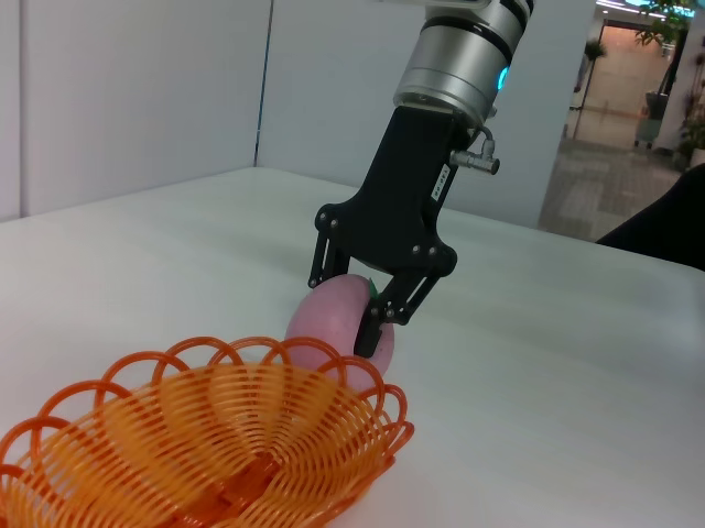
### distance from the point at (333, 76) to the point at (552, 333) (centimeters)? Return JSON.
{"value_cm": 45.7}

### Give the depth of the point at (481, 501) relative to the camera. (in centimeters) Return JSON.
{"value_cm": 29.6}

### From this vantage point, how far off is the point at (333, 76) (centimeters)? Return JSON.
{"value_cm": 81.0}

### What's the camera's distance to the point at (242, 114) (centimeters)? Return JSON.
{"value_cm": 81.0}

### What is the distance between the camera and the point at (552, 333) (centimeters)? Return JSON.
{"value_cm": 48.8}

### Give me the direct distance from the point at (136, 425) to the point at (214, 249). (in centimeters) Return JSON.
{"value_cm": 29.0}

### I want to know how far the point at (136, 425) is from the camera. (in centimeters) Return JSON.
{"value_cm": 27.5}

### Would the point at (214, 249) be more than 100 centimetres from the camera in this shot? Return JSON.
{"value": false}

